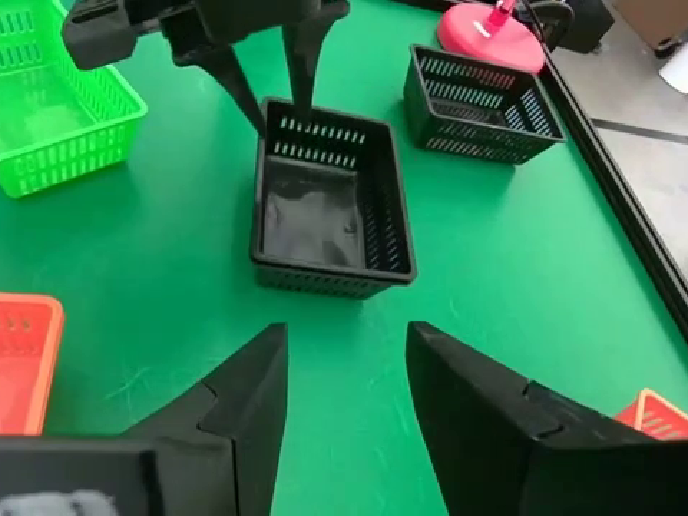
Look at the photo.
the surface at (443, 364) distance from viewpoint (cm): 8.6
farther item, the surface at (123, 321) vs the surface at (417, 156): surface at (417, 156)
the surface at (36, 99) camera distance (cm): 35.1
estimated depth of the surface at (234, 294) (cm): 32.5
the surface at (417, 156) ↔ the surface at (553, 404) distance (cm): 42.6
the surface at (364, 50) distance from viewpoint (cm): 54.8
the surface at (364, 50) ↔ the surface at (234, 294) distance (cm): 36.3
depth reading for the surface at (553, 404) (cm): 6.9
